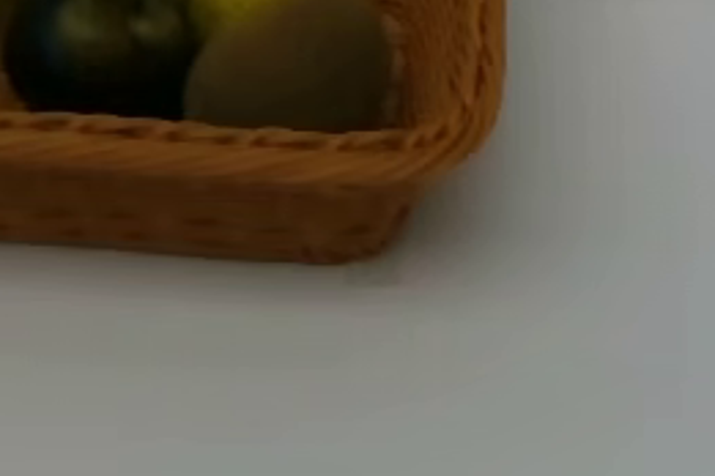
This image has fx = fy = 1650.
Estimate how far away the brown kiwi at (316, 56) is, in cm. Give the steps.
Real span ≈ 6.9 cm
Edges: (204, 50), (393, 61)
Apparent span = √((393 - 204)² + (61 - 50)²) = 189 px
Distance from the camera = focal length × real span / apparent span = 1650 × 6.9 / 189 = 60.2 cm
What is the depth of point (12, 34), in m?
0.566
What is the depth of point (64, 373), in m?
0.549
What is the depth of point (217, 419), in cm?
53.8
